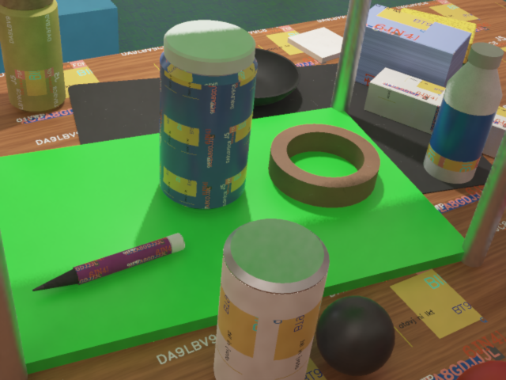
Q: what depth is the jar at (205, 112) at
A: 53.9 cm
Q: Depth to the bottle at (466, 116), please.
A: 64.8 cm
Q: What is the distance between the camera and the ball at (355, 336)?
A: 46.1 cm
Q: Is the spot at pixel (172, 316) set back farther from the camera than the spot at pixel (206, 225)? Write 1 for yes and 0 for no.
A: 0
